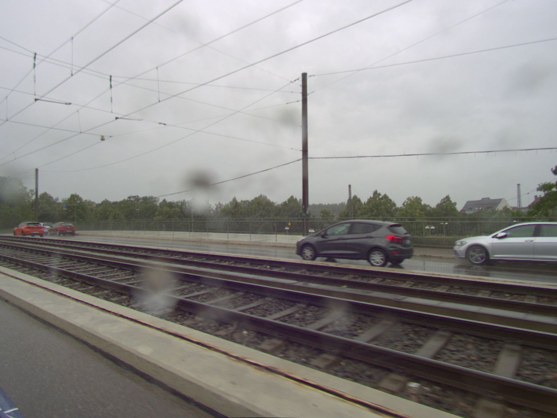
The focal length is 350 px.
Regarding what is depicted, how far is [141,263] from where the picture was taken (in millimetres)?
9694

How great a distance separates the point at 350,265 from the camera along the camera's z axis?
9739 mm

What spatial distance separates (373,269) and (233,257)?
16.6 ft

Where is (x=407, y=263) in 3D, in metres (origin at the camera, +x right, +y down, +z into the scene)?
(3.71, 1.54, 10.27)

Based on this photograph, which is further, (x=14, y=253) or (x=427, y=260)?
(x=14, y=253)

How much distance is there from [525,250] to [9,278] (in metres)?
14.4

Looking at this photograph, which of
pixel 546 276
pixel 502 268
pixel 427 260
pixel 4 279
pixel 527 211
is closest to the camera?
pixel 4 279

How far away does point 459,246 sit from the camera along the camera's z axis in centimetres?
1265

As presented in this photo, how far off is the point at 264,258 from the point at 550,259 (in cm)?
878

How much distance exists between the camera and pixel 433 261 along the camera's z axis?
390 inches

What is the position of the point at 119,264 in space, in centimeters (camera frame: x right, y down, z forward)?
(-486, 165, 1039)

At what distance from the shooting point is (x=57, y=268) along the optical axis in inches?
392

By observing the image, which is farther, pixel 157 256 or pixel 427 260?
pixel 157 256

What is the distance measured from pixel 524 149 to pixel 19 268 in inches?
811

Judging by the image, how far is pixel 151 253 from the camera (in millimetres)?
13700

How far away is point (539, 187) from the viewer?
2274 cm

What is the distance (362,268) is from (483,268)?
18.3ft

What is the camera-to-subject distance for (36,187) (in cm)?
6038

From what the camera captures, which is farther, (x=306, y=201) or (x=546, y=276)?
(x=306, y=201)

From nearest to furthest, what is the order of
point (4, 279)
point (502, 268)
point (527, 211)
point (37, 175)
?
point (4, 279)
point (502, 268)
point (527, 211)
point (37, 175)

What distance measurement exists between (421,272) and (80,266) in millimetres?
9564

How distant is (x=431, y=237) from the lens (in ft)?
33.3

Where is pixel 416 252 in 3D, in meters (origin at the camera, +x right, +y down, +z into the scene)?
(4.01, 1.21, 10.38)
